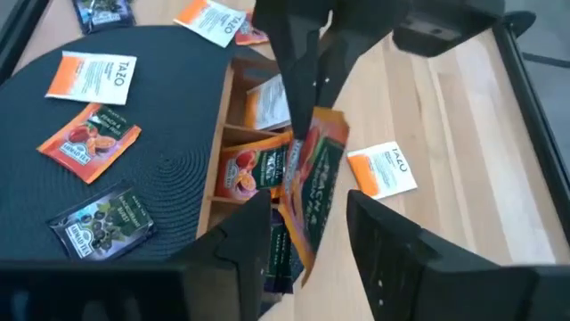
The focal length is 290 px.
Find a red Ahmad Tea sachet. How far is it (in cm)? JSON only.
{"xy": [87, 144], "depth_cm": 30.3}
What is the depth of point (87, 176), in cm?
29.1
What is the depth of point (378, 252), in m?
0.08
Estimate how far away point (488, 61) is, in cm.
51.1
